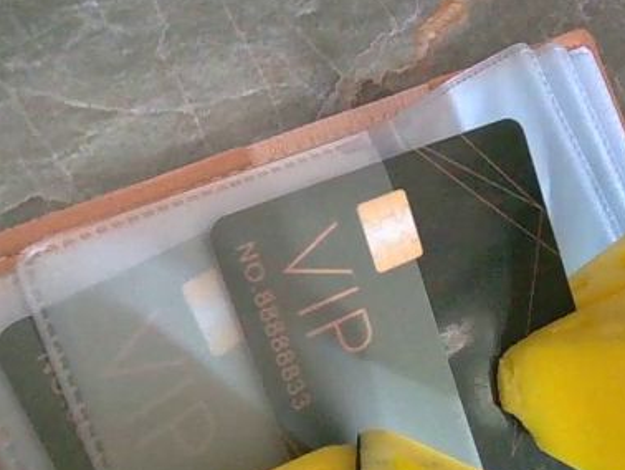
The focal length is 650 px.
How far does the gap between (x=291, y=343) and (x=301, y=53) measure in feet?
0.173

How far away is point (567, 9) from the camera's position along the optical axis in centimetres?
15.8

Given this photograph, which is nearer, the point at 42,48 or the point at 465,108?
the point at 42,48

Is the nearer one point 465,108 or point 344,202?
point 344,202

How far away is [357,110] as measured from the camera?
4.68 inches

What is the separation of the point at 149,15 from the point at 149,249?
0.130 feet

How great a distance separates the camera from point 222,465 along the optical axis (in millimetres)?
86

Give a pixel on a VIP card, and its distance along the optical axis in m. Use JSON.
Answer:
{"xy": [369, 311], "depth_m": 0.095}

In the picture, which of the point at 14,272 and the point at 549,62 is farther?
the point at 549,62

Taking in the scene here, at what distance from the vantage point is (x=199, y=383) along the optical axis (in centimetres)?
8.6

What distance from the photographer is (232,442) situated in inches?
3.44

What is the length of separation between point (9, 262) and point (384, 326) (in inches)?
2.03

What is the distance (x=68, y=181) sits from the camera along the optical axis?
0.302 feet

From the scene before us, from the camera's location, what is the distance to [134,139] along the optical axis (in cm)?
9.8

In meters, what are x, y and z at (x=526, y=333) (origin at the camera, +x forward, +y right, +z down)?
(0.106, 0.036, 0.016)

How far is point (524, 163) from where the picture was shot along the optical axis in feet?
0.341

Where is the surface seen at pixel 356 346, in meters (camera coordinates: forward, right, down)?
(0.094, 0.006, 0.016)
